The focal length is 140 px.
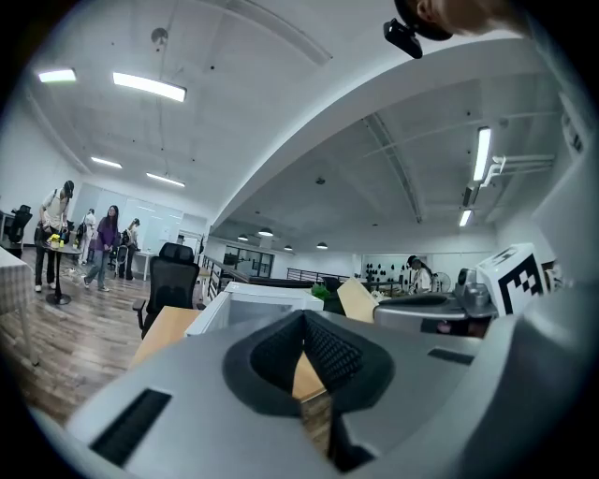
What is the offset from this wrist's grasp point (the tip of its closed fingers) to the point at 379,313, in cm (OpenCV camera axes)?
(9.1, 3.7, 3.5)

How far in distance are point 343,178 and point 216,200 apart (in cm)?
434.9

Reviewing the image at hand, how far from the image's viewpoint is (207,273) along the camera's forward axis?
222.5cm

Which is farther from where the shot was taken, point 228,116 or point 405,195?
point 405,195

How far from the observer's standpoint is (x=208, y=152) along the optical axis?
9.394 feet

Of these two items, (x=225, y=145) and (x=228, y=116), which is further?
(x=225, y=145)

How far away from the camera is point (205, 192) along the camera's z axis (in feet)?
14.334

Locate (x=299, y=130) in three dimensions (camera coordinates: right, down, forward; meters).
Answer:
(0.016, -0.811, 0.894)

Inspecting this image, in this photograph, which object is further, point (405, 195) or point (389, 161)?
point (405, 195)

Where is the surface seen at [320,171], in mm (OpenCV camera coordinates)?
(529, -1576, 3063)

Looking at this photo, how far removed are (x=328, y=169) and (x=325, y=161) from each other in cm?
26.5

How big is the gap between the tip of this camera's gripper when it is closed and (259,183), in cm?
185.3

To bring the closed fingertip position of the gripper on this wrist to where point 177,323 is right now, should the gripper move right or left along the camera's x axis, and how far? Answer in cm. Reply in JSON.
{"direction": "left", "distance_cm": 60.6}

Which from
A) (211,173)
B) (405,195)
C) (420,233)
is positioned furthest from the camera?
(420,233)

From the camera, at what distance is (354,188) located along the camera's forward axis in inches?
136.30

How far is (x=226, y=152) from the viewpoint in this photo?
285.9cm

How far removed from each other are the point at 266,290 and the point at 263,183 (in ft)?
4.750

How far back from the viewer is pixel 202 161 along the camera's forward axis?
10.350ft

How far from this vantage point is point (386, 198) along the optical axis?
11.817 ft

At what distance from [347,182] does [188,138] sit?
3.987 meters

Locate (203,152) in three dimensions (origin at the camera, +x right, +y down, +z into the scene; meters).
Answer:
(-2.383, -2.192, 2.842)

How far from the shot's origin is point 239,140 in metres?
2.533

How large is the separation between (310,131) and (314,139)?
8.8cm

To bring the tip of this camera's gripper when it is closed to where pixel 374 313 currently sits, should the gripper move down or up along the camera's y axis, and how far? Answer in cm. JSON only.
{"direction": "down", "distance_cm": 3.9}

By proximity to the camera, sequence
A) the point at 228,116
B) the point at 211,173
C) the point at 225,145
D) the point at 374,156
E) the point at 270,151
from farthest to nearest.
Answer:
the point at 211,173 > the point at 225,145 > the point at 374,156 > the point at 228,116 > the point at 270,151

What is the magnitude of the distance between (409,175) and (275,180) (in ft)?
10.561

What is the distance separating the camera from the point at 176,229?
148.73 inches
